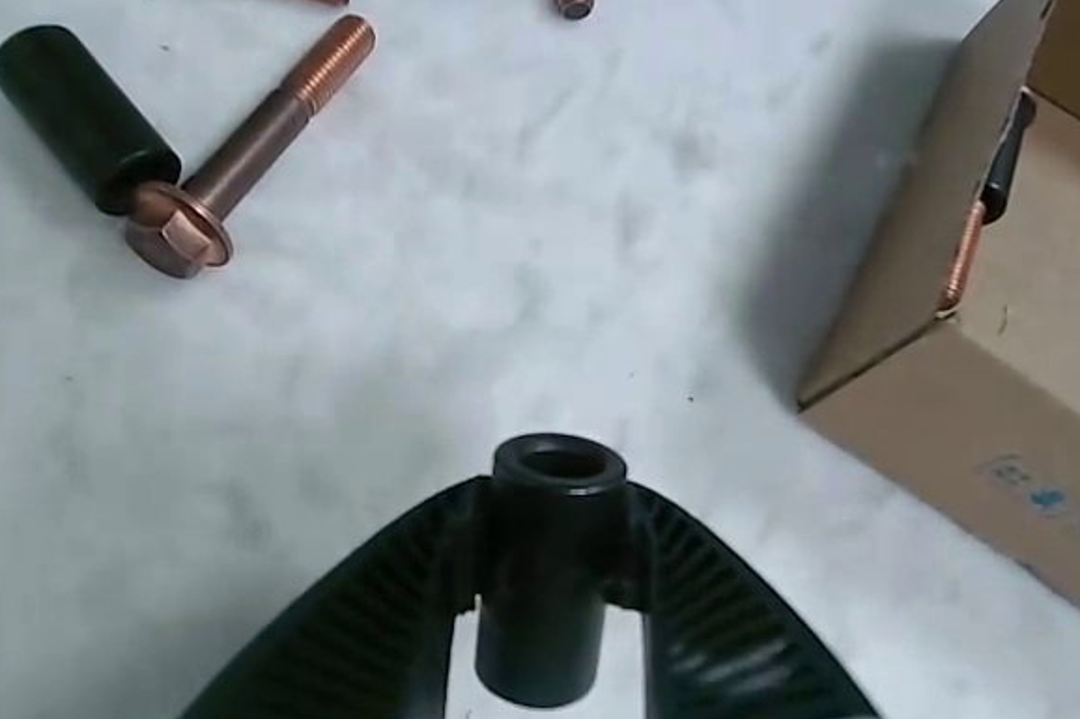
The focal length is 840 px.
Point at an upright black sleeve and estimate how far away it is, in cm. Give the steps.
Location: (554, 574)
Opposite edges: (555, 434), (555, 706)
Apparent span = 706 − 434 = 272 px
True span ≈ 4.1 cm
Distance from the camera = focal length × true span / apparent span = 840 × 4.1 / 272 = 12.7 cm
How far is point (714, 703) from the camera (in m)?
0.087
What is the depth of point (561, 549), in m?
0.118
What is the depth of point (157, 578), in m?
0.146
